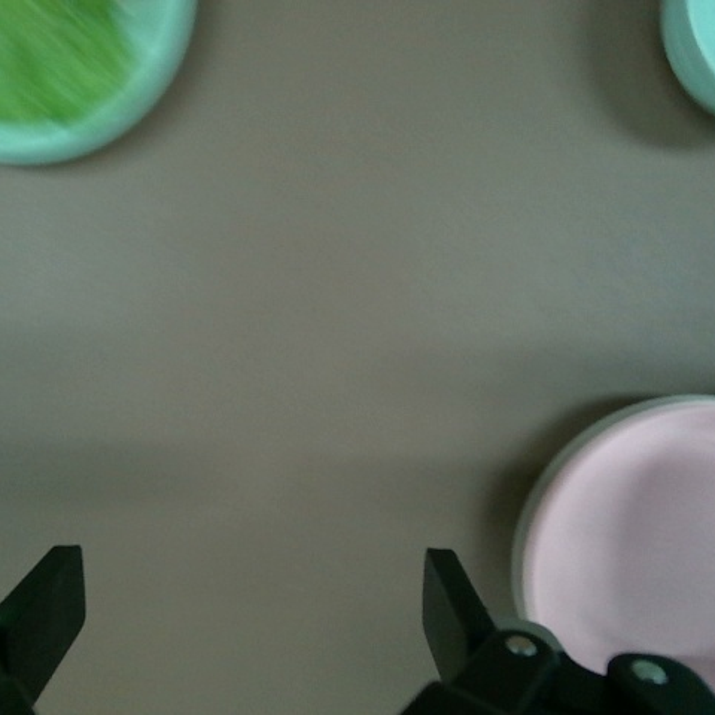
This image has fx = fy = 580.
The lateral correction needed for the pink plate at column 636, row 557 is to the right.
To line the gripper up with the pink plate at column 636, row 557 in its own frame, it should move 8.5 in to the right and 2.6 in down.
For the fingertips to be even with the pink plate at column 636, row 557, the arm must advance 6.6 in.
